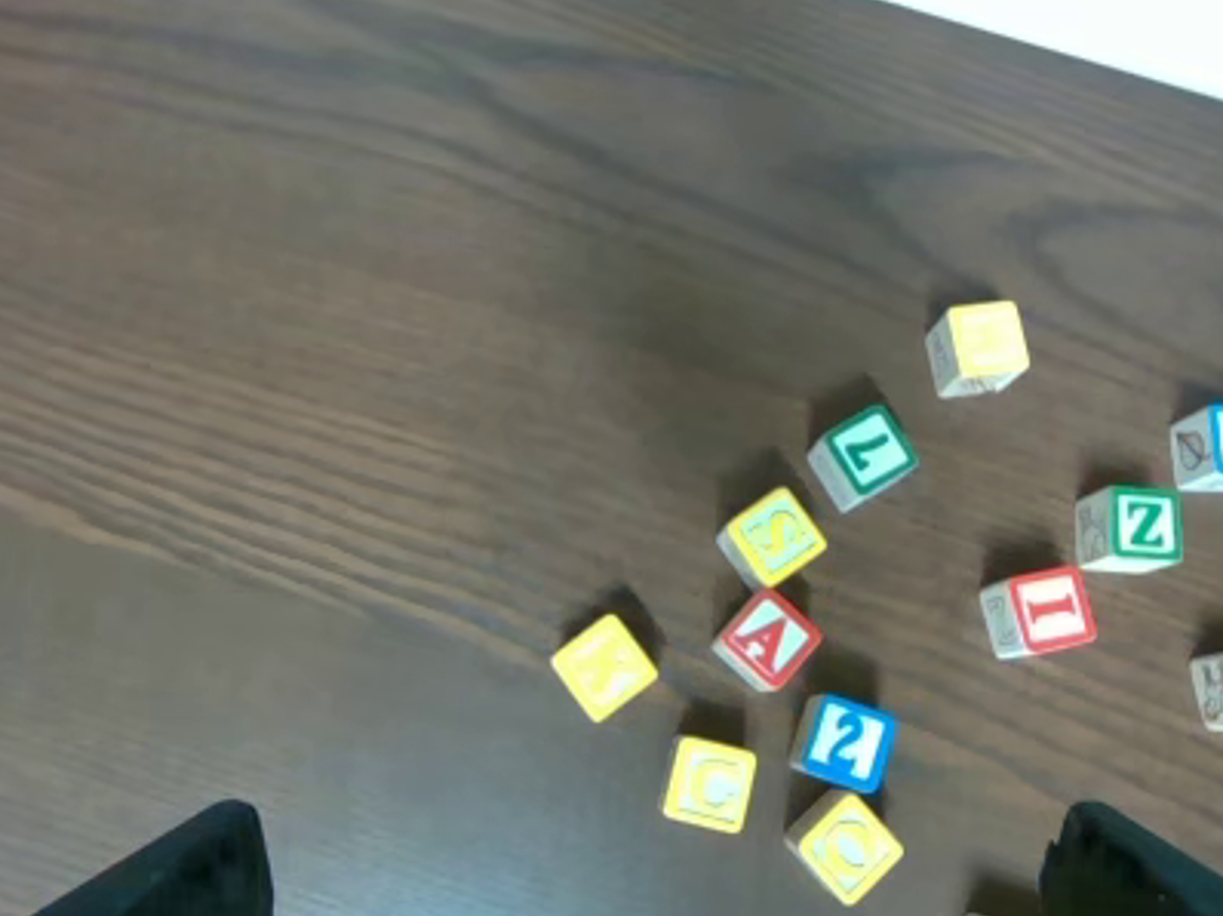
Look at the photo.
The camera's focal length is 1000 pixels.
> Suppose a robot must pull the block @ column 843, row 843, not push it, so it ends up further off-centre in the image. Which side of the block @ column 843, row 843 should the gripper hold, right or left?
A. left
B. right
B
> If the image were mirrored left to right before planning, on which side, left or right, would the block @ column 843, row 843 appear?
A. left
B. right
A
